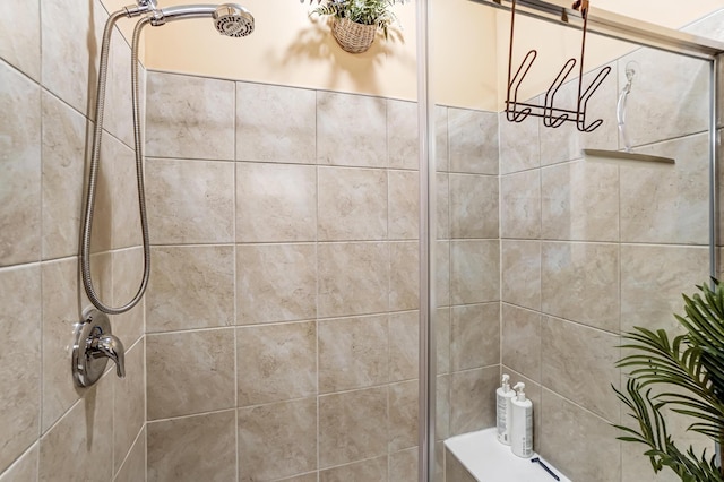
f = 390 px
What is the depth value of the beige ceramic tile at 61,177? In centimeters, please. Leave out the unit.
77.3
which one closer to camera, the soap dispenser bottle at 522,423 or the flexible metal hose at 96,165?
flexible metal hose
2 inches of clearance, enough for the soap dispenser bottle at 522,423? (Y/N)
N
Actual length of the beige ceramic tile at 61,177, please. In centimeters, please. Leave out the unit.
30.3
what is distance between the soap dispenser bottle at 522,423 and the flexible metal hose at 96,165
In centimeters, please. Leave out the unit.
146.2
